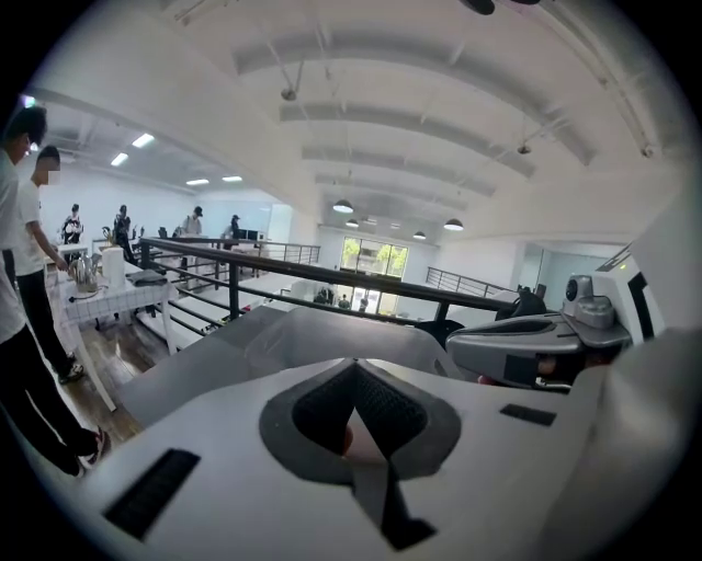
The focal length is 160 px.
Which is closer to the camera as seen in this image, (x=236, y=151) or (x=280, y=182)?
(x=236, y=151)

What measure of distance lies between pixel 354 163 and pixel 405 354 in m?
4.73

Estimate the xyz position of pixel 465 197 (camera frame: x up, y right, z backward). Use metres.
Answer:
(2.416, 3.411, -4.150)

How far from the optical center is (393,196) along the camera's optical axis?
526.5 cm

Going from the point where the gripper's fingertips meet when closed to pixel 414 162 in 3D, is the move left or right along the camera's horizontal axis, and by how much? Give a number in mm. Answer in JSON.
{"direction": "right", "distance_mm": 1556}

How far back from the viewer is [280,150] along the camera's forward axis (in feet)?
9.66

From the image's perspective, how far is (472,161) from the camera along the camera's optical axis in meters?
2.77

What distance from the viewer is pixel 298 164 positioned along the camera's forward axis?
3.87 m

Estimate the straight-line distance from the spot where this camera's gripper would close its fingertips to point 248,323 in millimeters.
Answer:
734

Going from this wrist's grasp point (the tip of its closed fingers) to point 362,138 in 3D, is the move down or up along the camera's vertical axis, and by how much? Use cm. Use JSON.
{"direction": "up", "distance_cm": 315.1}

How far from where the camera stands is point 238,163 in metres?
2.03

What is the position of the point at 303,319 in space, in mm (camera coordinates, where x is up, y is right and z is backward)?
(-113, -132, -427)

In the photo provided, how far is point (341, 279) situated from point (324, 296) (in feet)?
24.09

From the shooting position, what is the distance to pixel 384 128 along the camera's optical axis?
2.60 m

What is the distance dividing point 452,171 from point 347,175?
9.842 feet

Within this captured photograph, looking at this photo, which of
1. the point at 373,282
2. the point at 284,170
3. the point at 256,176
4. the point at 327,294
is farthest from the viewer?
the point at 327,294

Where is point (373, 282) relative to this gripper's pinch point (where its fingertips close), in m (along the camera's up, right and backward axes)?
(0.028, 0.108, -0.805)

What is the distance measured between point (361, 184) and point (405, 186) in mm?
1380

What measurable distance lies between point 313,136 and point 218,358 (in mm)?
4465

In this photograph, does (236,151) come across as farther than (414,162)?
No

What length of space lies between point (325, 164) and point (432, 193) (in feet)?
10.94

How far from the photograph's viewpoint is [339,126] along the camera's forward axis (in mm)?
2695

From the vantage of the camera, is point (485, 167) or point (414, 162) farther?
point (414, 162)

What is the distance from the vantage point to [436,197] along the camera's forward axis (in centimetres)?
463.0

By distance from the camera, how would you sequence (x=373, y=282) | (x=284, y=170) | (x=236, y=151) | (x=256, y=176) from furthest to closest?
(x=284, y=170), (x=256, y=176), (x=236, y=151), (x=373, y=282)

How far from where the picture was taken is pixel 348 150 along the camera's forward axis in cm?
352.6

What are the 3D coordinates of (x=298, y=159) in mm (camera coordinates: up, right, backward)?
(3174, -1437, -3773)
